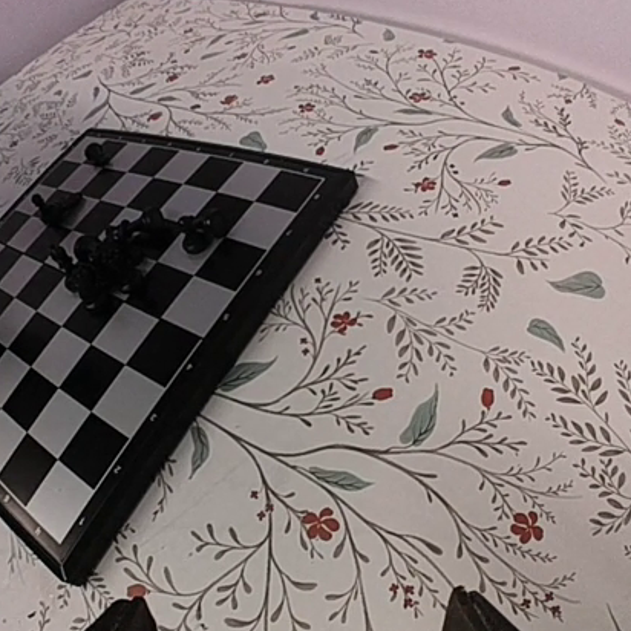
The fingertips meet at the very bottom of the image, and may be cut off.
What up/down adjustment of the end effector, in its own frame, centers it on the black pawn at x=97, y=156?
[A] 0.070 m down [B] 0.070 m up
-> B
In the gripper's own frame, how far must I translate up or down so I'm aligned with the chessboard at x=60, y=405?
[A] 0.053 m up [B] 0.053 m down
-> B
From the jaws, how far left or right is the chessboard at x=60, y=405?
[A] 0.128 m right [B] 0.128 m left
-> B
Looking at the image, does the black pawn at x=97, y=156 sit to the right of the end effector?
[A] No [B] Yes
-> A
